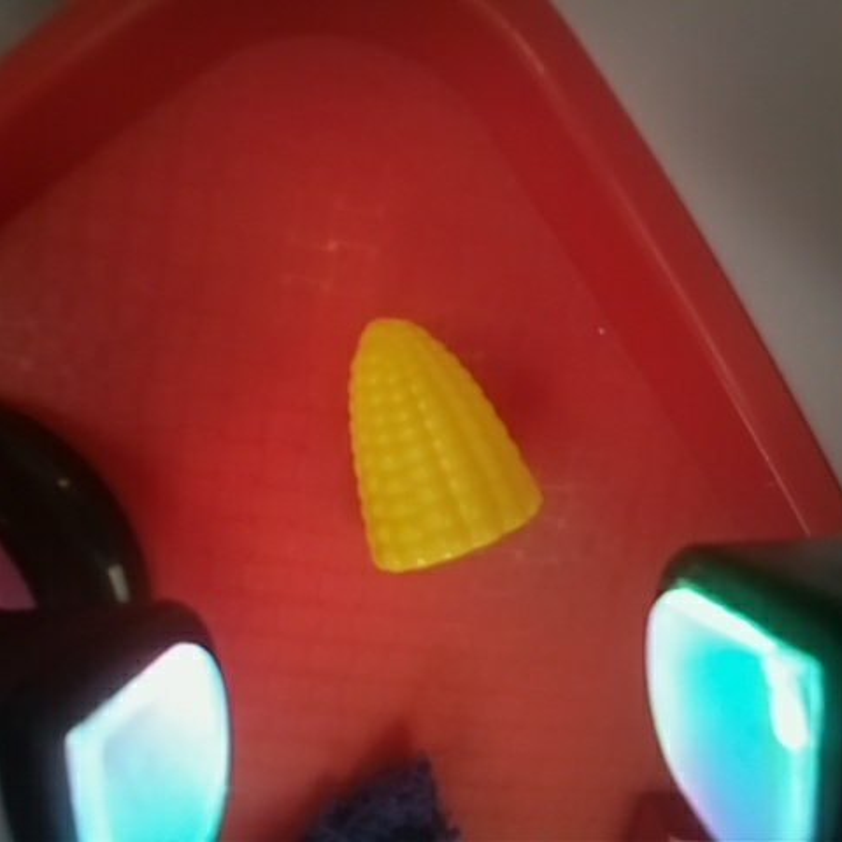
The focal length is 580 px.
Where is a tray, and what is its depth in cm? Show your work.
Position in the image: (171, 206)
Opposite edges: (148, 557), (672, 192)
Span in pixels = √((672 - 148)² + (557 - 192)²) = 639 px
Physical span ≈ 12.8 cm
Depth = focal length · physical span / span in pixels = 580 · 12.8 / 639 = 11.6 cm
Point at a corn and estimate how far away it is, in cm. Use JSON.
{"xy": [444, 481], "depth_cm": 9.3}
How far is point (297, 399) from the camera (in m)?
0.115
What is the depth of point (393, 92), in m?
0.111
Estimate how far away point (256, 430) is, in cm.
11.5
